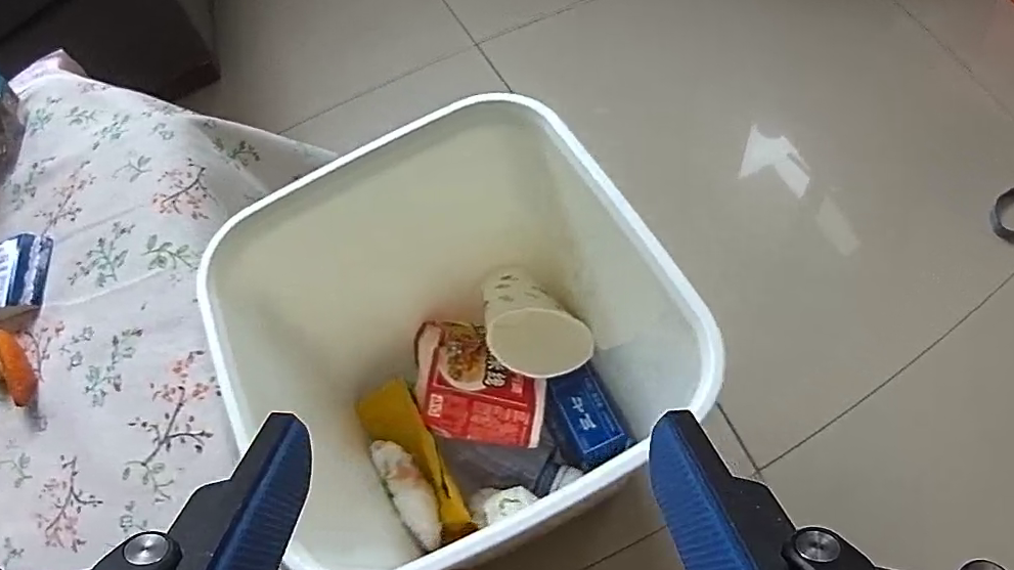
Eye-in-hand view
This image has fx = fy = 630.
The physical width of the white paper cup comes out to 0.058 m.
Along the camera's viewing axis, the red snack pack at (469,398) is 0.444 m out.
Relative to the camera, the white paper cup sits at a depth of 0.440 m.
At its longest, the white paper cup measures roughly 0.088 m.
